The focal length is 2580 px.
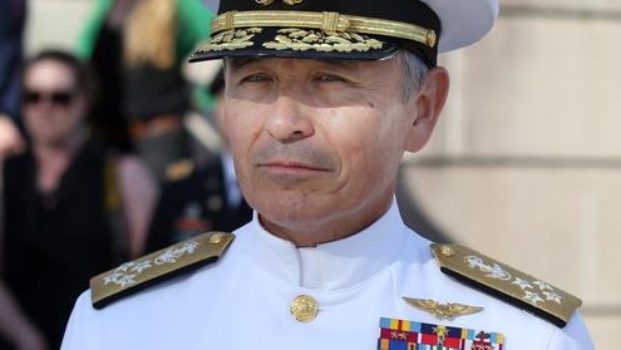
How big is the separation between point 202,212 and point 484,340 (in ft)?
15.8

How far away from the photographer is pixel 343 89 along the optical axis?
4.30m

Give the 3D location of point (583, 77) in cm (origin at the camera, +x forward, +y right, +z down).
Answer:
(1216, 129, -46)

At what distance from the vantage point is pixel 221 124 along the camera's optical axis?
9628 millimetres

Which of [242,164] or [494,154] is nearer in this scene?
[242,164]

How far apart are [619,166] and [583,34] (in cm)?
68

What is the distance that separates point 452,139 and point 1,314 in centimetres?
263

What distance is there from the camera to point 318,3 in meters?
4.42

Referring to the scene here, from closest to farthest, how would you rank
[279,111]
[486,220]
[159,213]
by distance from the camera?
[279,111]
[159,213]
[486,220]

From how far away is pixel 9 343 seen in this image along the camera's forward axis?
9973mm

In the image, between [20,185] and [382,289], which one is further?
[20,185]

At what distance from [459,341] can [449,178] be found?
283 inches

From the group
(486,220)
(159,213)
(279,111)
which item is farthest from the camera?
(486,220)

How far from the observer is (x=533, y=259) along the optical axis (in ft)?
39.2

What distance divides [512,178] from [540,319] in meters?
7.36

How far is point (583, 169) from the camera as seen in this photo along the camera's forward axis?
1218 cm

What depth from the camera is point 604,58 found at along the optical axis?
12.3 m

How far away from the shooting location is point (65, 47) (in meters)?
12.0

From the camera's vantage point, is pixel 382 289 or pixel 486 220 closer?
pixel 382 289

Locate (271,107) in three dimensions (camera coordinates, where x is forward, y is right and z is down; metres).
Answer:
(4.28, -0.06, -0.11)

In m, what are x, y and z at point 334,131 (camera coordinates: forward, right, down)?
(4.25, 0.04, -0.07)

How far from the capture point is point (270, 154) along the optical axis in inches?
167

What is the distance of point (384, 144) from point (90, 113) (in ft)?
23.9
